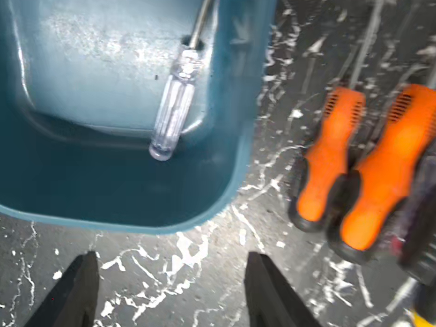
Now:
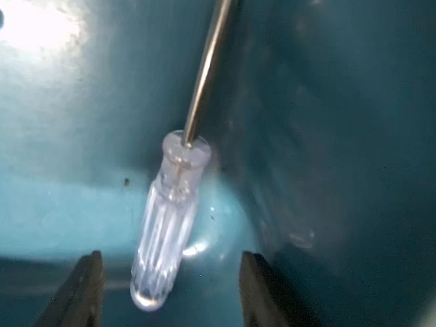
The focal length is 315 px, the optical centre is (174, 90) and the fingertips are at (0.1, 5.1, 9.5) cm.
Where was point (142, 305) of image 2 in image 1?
[156, 155]
